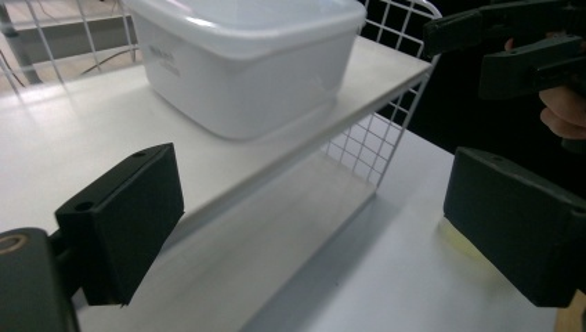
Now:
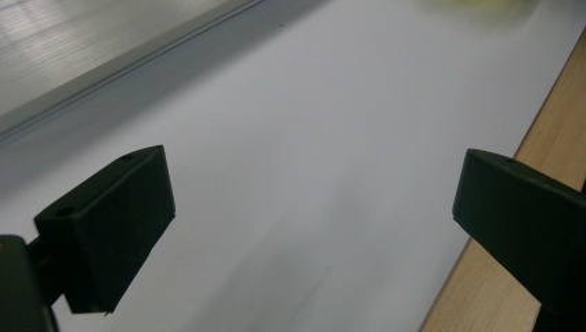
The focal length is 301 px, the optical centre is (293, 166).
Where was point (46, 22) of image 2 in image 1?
[165, 290]
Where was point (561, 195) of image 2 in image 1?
on the gripper
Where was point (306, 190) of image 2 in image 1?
out of view
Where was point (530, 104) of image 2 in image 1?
out of view
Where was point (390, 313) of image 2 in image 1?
out of view
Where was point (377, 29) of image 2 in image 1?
[408, 288]
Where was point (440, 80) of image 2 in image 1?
out of view
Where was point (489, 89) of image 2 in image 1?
out of view
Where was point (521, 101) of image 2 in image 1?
out of view
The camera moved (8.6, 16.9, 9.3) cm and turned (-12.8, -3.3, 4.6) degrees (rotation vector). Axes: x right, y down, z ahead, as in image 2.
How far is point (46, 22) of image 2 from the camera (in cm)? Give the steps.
Match in image 1: (165, 290)
Lens distortion: small
With the camera's turn undone = (165, 290) rotated by (12.8, 3.3, -4.6) degrees = (199, 223)
Parallax in y = 223 - 22 = 201 px
Pixels from centre = 223 - 166 = 57 px
Depth = (focal length * move down - pixels from centre * move ahead) / parallax = (301 * 16.9 - 57 * 9.3) / 201 = (5086.9 - 530.1) / 201 = 4556.8 / 201 = 22.7 cm
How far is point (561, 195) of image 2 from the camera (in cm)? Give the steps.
Match in image 1: it moves with the camera, so can't triangulate
Depth ≈ 6.3 cm
